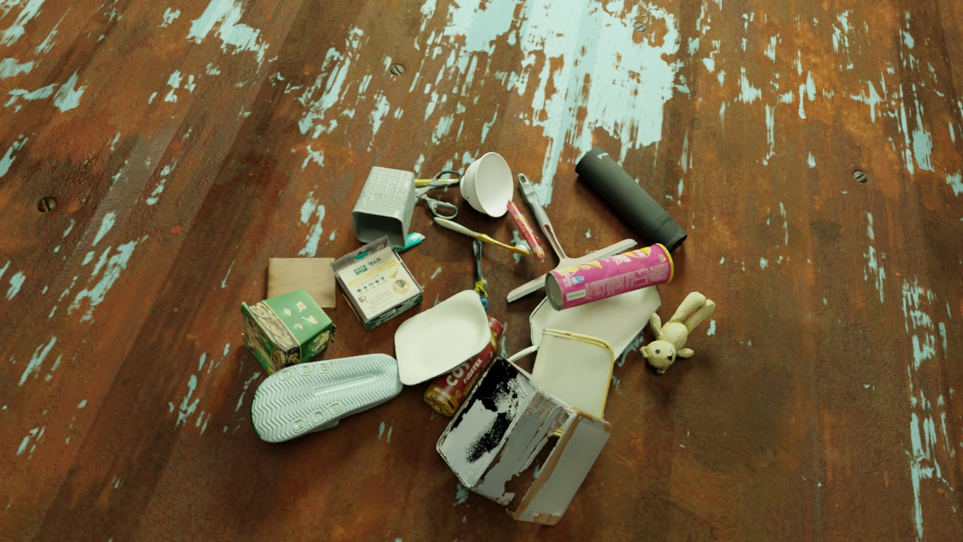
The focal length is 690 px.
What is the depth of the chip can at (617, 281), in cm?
118.0
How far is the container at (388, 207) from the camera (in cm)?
122.4
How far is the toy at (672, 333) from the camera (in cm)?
117.5
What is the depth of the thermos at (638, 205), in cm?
132.0
